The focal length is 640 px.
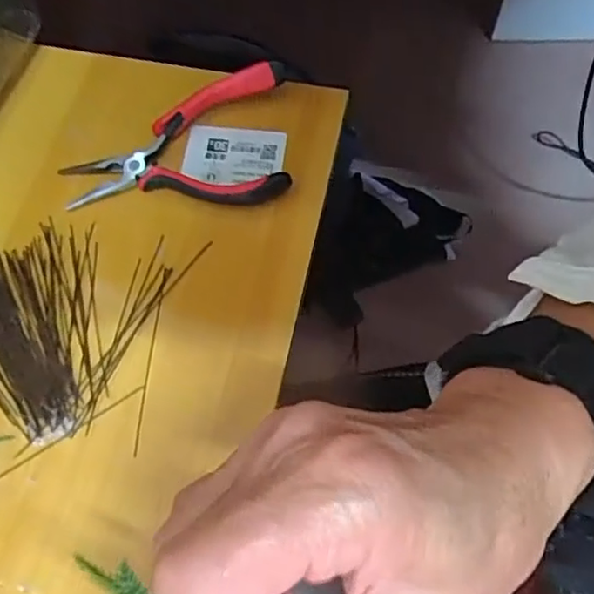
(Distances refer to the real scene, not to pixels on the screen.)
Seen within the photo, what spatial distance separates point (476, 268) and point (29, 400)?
68.9 cm

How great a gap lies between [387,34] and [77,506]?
0.899 metres

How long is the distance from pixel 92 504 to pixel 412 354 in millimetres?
610

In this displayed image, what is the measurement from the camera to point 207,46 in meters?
0.798

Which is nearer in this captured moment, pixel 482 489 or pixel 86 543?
pixel 482 489

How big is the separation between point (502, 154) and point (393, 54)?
23.5cm

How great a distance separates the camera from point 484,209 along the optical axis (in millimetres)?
939

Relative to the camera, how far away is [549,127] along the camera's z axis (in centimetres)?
99.9

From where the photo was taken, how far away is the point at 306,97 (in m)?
0.402

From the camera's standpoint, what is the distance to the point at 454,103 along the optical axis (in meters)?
1.017

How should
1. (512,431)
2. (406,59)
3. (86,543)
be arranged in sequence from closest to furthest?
(512,431), (86,543), (406,59)

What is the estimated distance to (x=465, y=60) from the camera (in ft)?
3.389

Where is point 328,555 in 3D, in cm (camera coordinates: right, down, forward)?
(0.7, 5.6, 13.9)

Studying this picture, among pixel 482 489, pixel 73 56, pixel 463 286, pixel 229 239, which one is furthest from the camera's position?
pixel 463 286

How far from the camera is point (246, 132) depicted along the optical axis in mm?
387

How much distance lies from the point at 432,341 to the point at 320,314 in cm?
15.4

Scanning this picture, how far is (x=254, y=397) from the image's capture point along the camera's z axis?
1.038 feet

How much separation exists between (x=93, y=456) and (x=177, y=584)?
0.588 feet

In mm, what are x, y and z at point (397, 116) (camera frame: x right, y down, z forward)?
(158, -283, 996)

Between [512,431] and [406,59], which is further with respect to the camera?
[406,59]

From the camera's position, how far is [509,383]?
0.207 metres

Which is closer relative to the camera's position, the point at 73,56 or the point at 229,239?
the point at 229,239

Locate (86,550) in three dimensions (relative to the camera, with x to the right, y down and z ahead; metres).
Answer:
(-0.093, 0.112, 0.281)
